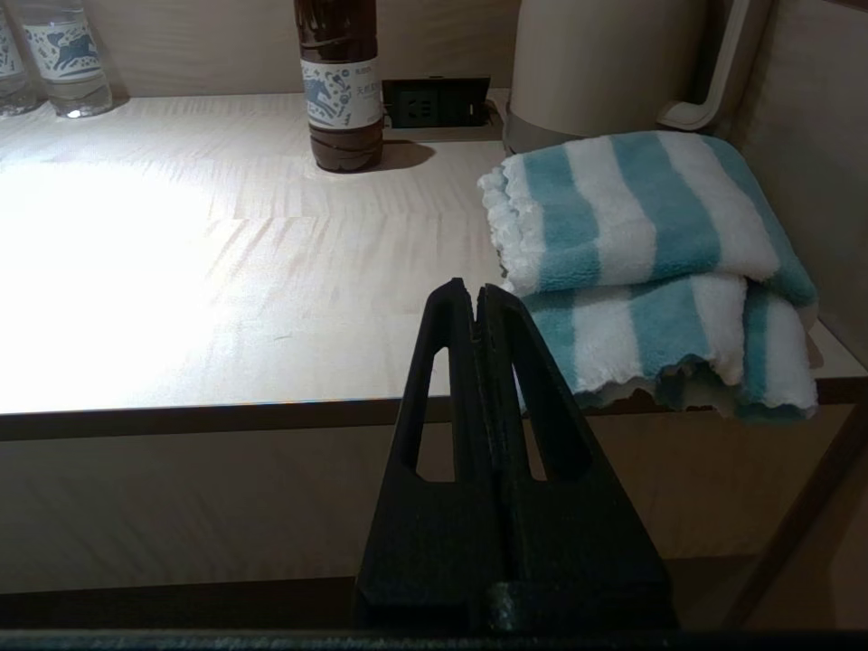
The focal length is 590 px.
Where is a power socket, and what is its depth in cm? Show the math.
Pixel: (434, 102)
Edge pixels: (436, 77), (437, 127)
Size in pixels = √((437 - 436)² + (127 - 77)²) = 50 px
Real size ≈ 5.2 cm
Distance from the camera = focal length · real size / size in pixels = 590 · 5.2 / 50 = 61.4 cm
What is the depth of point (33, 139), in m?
0.588
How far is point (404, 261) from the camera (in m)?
0.395
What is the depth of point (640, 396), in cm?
30.1
